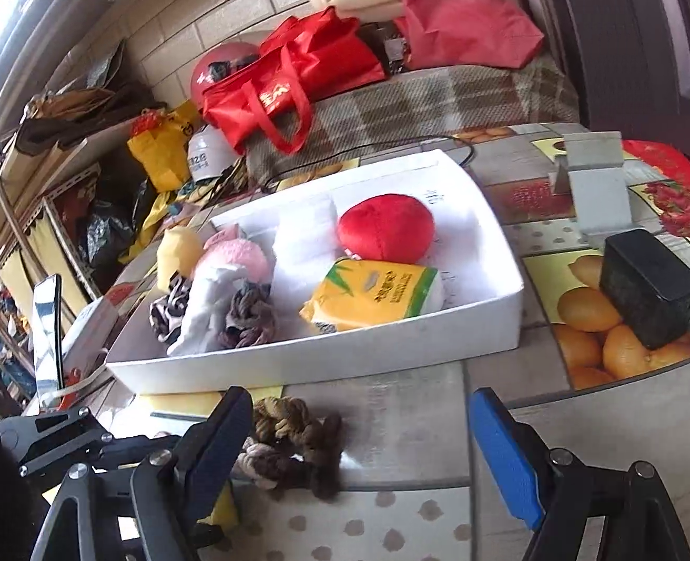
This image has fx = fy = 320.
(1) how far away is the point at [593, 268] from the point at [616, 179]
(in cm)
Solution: 9 cm.
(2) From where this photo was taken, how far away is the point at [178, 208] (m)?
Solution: 0.81 m.
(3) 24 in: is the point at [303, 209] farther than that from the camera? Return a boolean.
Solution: False
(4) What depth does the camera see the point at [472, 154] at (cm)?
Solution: 40 cm.
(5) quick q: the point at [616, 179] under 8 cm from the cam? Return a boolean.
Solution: False
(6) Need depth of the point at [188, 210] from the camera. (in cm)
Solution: 83 cm.
